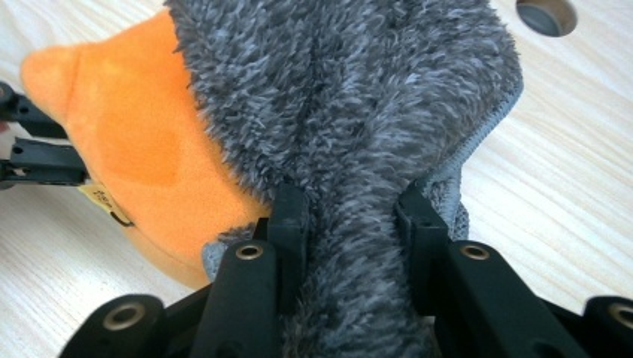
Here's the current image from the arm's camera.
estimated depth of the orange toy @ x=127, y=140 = 102 millimeters
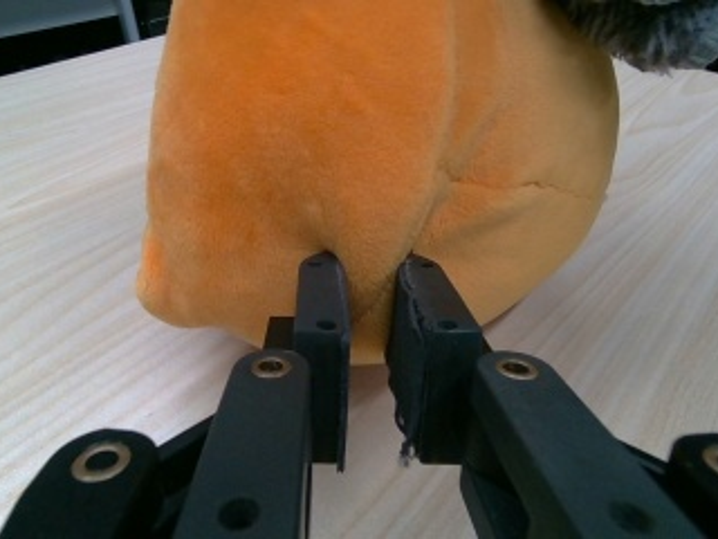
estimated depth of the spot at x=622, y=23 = 106 millimeters
